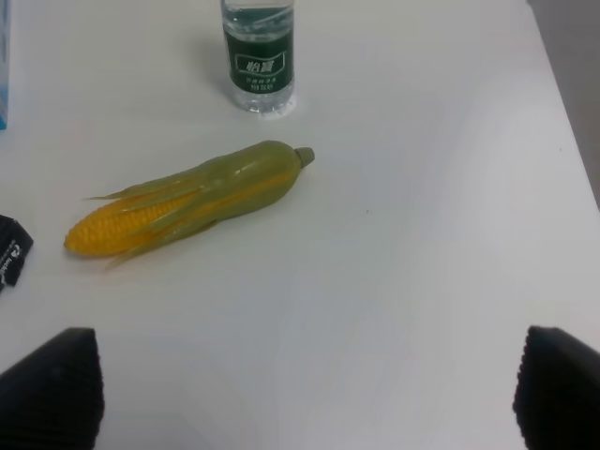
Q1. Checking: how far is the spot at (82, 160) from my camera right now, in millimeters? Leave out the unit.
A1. 491

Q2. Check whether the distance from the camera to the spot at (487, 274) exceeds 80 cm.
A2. no

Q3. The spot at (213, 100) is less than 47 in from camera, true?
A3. yes

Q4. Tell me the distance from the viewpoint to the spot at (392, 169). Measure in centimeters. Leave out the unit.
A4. 49.6

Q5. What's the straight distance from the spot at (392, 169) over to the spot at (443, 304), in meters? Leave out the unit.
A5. 0.134

